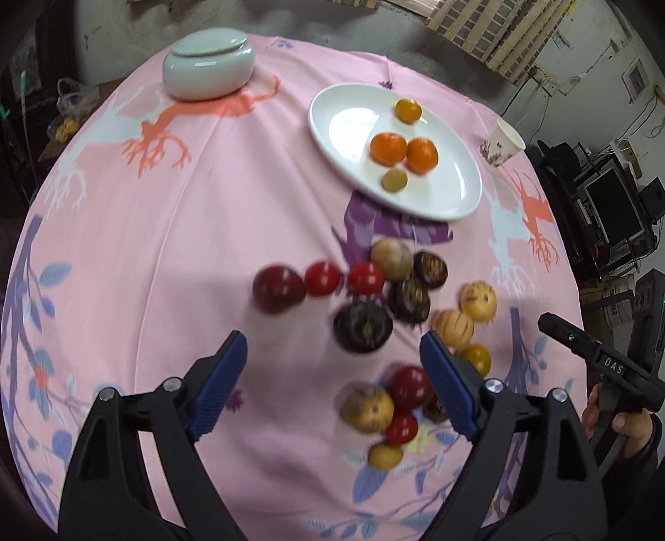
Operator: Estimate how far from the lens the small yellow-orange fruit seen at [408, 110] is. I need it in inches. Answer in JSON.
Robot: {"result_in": 12.9}
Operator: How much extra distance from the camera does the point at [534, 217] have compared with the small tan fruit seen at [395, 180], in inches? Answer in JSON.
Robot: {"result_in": 4.2}
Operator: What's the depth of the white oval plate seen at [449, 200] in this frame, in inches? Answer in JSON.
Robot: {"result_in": 12.0}
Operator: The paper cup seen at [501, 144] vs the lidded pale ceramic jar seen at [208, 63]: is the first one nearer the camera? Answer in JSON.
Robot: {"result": false}
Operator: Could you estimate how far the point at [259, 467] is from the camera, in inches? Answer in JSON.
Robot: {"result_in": 5.8}
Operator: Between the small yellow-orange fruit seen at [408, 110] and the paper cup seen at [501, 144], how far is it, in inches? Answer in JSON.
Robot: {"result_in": 7.1}
